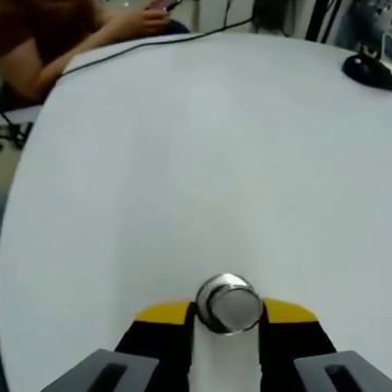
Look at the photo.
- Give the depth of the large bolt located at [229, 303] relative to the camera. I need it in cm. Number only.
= 7.5
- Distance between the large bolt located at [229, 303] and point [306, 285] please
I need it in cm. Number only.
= 9.0
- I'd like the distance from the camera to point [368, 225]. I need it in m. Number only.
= 0.149
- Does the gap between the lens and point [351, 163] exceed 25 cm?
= no
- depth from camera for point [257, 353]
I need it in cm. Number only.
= 11.7
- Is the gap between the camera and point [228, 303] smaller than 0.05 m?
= no
